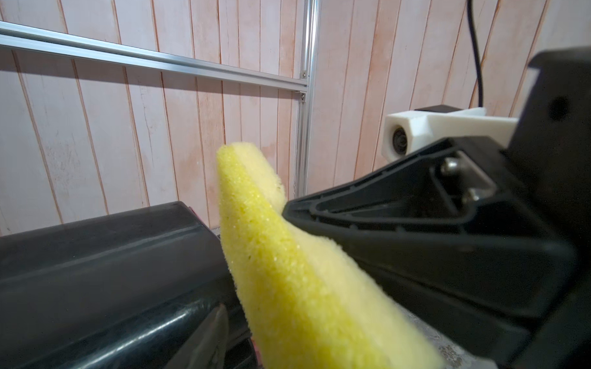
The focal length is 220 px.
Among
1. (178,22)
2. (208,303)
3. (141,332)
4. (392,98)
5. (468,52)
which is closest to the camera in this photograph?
(141,332)

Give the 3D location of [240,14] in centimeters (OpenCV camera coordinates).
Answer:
(-13.9, -39.8, 55.4)

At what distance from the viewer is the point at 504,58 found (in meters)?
0.41

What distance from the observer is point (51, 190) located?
1.285ft

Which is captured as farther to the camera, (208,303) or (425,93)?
(425,93)

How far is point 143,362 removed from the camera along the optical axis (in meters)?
0.11

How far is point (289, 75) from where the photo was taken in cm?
68.9

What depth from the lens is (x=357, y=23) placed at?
59.3 centimetres

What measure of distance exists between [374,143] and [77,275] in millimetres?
615

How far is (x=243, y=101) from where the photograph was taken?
614 mm

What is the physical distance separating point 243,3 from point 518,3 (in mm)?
555

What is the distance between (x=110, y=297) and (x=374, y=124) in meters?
0.62

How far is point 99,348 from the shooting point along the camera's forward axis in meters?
0.10

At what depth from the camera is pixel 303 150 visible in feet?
2.52

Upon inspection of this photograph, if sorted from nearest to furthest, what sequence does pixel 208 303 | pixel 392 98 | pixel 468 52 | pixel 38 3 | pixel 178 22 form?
pixel 208 303
pixel 38 3
pixel 468 52
pixel 178 22
pixel 392 98

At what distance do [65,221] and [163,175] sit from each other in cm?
18.6

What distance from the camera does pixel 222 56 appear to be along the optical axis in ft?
1.80

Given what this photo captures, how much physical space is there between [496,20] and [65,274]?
676mm

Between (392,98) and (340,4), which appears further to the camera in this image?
(340,4)

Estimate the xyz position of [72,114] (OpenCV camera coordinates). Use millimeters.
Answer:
(-406, -119, 394)

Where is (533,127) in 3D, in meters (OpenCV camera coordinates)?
(0.067, -0.015, 0.063)

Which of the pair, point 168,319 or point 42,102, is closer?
point 168,319

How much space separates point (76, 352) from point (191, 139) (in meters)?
0.50
